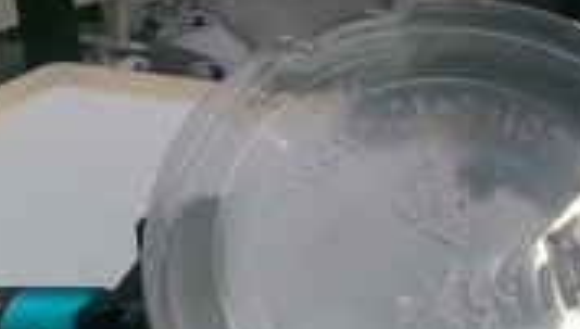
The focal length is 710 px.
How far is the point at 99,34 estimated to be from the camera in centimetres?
293.1

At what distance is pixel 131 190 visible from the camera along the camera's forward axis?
1.627 feet

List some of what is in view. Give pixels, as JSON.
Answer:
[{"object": "clear cup", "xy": [444, 327]}]

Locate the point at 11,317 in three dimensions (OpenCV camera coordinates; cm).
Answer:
(-3.4, 1.9, 8.8)

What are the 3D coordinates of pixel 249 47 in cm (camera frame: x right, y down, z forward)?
(-11.6, -34.7, 220.6)

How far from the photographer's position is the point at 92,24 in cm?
295.2

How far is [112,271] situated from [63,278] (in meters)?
0.03

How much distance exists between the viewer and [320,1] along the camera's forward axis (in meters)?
3.80

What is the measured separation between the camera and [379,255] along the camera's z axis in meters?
0.08

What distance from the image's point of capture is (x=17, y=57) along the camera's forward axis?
2565mm

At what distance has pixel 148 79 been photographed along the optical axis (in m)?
0.76

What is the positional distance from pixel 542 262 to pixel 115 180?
18.00 inches

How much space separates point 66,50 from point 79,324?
1474mm

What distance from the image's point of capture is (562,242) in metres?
0.08

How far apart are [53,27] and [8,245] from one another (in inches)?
43.29
